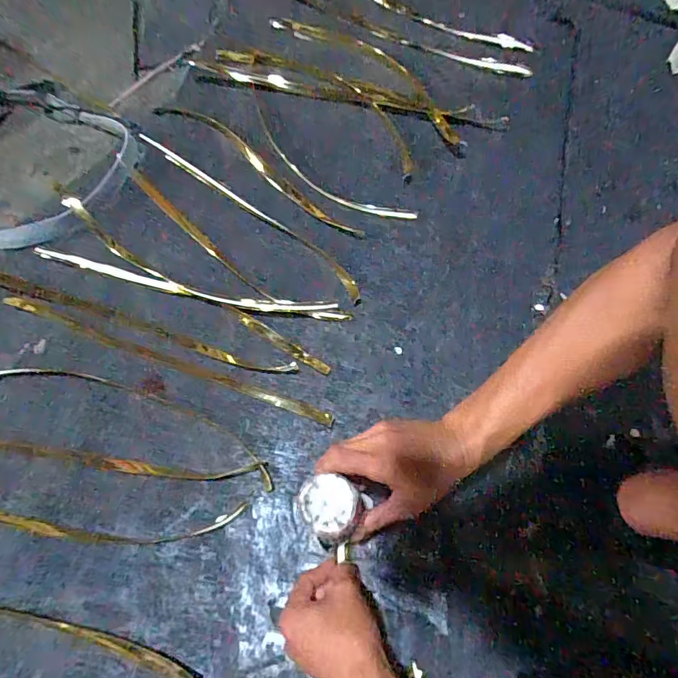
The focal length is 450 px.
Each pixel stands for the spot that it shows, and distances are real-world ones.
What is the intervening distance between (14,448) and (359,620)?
0.450 metres

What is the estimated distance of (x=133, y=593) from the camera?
469 mm

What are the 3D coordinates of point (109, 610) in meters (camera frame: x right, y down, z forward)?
(-0.237, 0.281, 0.461)

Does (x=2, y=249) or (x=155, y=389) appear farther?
(x=2, y=249)

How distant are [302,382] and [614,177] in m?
0.639

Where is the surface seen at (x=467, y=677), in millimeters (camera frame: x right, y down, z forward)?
(122, 321, 422)

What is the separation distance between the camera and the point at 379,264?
0.639m

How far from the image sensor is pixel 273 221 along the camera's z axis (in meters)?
0.668

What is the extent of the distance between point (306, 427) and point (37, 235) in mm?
496

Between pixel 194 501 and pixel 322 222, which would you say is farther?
pixel 322 222

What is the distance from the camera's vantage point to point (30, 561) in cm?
47.8

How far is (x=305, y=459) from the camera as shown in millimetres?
540

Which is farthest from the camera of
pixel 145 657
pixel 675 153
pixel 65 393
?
pixel 675 153

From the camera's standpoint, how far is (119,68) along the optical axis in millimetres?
904

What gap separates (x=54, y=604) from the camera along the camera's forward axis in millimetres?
462

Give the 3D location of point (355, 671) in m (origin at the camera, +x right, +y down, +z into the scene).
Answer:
(0.013, 0.252, 0.337)

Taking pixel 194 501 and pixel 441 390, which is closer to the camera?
pixel 194 501

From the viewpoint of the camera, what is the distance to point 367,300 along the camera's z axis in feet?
2.033

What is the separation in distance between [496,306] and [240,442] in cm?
39.3

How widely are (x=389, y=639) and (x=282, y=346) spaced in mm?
348

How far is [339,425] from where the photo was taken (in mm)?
555

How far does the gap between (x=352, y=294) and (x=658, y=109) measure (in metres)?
0.597

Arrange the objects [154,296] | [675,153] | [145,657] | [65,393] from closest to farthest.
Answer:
[145,657] → [65,393] → [154,296] → [675,153]
